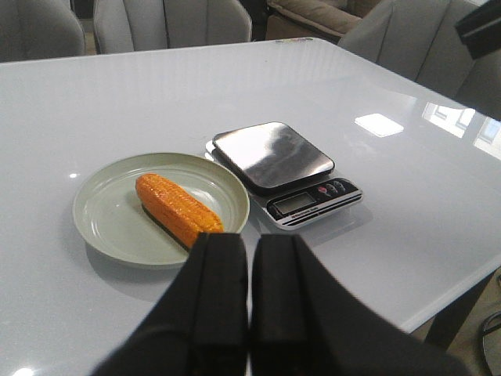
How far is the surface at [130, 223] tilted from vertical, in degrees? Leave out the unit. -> 87
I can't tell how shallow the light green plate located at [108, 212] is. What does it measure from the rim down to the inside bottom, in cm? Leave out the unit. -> 2.0
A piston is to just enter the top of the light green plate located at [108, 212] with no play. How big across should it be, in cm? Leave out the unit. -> 18.4
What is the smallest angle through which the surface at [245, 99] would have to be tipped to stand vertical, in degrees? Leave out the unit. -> 90
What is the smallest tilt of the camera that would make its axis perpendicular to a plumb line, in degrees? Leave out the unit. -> 38
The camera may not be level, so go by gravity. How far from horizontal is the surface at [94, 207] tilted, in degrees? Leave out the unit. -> 24
